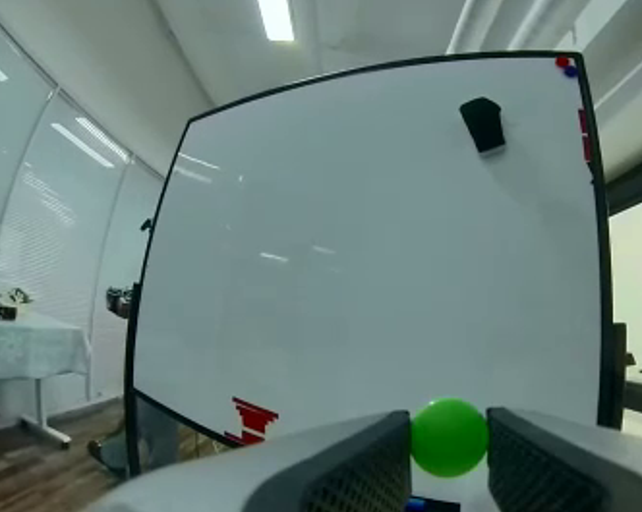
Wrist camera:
Is the small green round magnet at (449, 439) less than 4 centimeters away from where the picture was taken? Yes or no?
Answer: no
Depth check: is the point at (463, 45) in front of the point at (378, 56) from the camera's point of view? Yes or no?
Answer: yes
How far into the scene is the point at (538, 242), counting from the camera?
Answer: about 36.0 centimeters
Distance, the point at (204, 313) to the small green round magnet at (449, 439)?
Answer: about 71.2 centimeters
In the actual world, the point at (484, 60) is how far from the point at (378, 56)?
Answer: about 197.7 centimeters
How far from the camera would you say the point at (204, 313) is?
Answer: about 72.0 centimeters
Estimate the distance that separates the point at (600, 395) and the point at (463, 45).
Answer: about 99.7 centimeters
